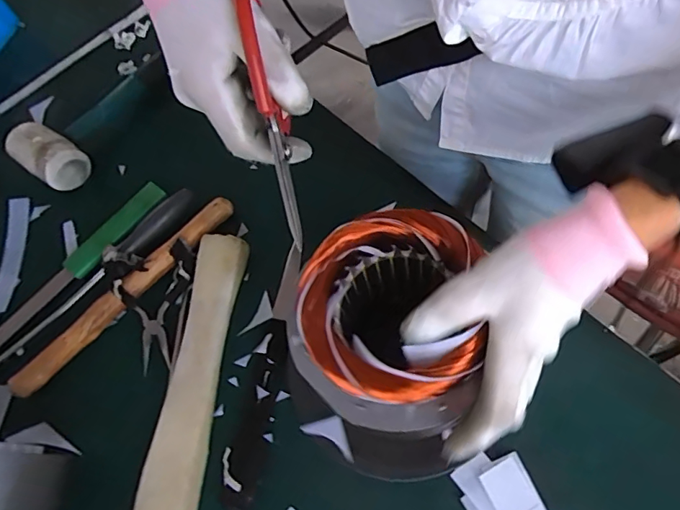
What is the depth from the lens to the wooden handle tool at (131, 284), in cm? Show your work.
Edges: (13, 395), (227, 199)
True size parallel to the image plane ≈ 27.4 cm
Apparent size = √((227 - 13)² + (395 - 199)²) = 290 px
Focal length ≈ 480 px
Distance = focal length × true size / apparent size = 480 × 27.4 / 290 = 45.4 cm
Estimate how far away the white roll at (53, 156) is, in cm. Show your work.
Edges: (11, 129), (86, 181)
True size parallel to the image plane ≈ 9.5 cm
Apparent size = √((86 - 11)² + (181 - 129)²) = 91 px
Distance = focal length × true size / apparent size = 480 × 9.5 / 91 = 50.1 cm
